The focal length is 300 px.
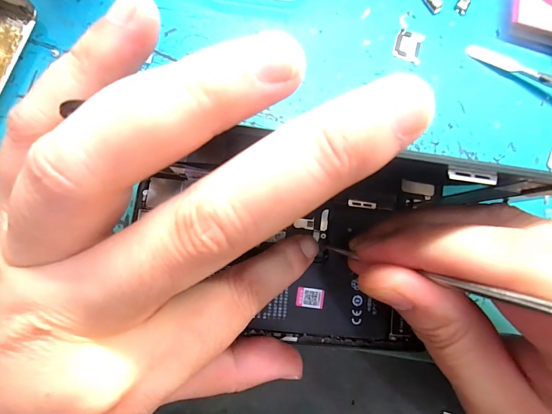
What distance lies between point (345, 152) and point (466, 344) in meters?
0.074

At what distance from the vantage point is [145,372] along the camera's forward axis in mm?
74

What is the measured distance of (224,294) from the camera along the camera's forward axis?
9.4 cm

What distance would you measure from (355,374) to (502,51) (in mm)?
190

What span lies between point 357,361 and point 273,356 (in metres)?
0.050

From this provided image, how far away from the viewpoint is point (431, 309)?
0.087m

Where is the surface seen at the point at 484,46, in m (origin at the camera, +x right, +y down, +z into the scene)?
(0.115, -0.089, 0.164)

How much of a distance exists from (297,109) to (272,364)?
4.60 inches

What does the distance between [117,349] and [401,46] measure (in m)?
0.183

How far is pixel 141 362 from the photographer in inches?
2.90

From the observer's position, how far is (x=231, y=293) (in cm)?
9.5

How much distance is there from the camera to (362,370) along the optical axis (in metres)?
0.142

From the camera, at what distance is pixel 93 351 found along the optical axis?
0.068 m

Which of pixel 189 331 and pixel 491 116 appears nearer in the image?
pixel 189 331

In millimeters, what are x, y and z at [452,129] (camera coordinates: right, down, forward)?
(95, -42, 159)

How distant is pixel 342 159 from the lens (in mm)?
58

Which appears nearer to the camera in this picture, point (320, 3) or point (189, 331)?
point (189, 331)

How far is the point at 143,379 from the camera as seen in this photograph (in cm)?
7.4

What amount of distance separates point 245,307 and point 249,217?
0.049 meters

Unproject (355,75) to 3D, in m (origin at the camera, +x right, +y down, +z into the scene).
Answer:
(0.042, -0.069, 0.155)

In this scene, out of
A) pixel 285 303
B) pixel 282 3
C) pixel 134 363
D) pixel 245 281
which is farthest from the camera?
pixel 282 3

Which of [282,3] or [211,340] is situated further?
[282,3]

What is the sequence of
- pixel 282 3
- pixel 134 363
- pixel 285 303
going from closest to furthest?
pixel 134 363, pixel 285 303, pixel 282 3
